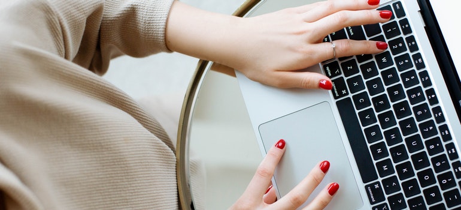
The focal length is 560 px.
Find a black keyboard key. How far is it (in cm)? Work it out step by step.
Pixel: (357, 140)
Edge pixels: (342, 99), (370, 180)
Size in the image = sqrt((370 - 342)^2 + (180 - 99)^2) = 86 px
Actual size: about 9.1 cm
Depth = focal length * actual size / size in the image = 560 * 9.1 / 86 = 59.3 cm
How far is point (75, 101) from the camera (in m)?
0.591
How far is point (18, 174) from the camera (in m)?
0.547
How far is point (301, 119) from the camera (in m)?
0.610
